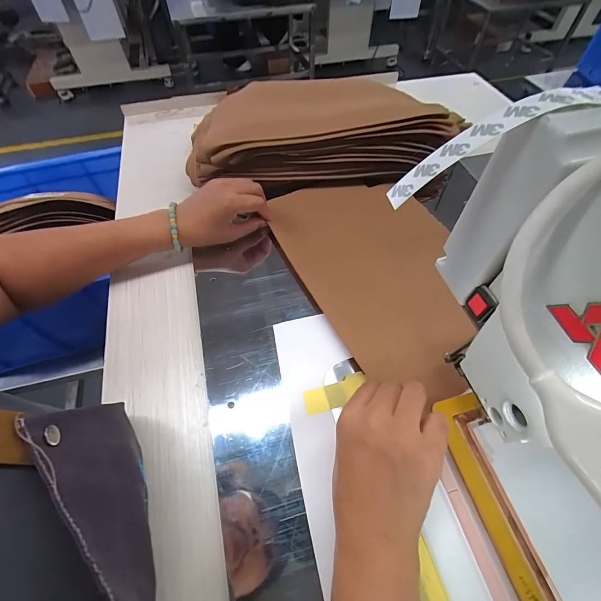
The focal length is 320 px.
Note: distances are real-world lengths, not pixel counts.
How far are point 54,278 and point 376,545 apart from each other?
406 mm

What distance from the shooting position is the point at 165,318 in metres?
0.372

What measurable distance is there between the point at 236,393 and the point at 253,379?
0.071ft

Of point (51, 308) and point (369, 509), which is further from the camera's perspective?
point (51, 308)

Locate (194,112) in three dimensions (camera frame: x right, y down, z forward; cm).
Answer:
(-21.8, -38.9, 65.2)

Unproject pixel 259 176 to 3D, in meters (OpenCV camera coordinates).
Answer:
(-0.061, -0.186, 0.472)

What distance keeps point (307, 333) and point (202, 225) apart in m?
0.180

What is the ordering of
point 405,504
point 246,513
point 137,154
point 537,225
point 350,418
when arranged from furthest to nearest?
point 137,154, point 246,513, point 350,418, point 405,504, point 537,225

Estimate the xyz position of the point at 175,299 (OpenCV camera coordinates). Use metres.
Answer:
(-0.153, -0.002, 0.385)

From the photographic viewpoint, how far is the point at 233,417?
0.318 meters

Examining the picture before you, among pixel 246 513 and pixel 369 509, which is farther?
pixel 246 513

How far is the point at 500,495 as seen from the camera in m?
0.263

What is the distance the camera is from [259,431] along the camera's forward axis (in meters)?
0.308

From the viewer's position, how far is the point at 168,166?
527 mm

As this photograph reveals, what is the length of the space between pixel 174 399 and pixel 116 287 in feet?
0.573

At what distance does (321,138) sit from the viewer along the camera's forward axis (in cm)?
45.3

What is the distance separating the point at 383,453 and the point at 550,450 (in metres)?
0.189

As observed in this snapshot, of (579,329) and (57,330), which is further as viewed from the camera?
(57,330)

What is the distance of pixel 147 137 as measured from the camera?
0.589 m

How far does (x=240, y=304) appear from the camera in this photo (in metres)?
0.381

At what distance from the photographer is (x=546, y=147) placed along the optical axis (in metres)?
0.149

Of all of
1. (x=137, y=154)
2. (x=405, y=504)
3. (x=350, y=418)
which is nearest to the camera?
(x=405, y=504)

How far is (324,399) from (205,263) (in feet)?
0.821
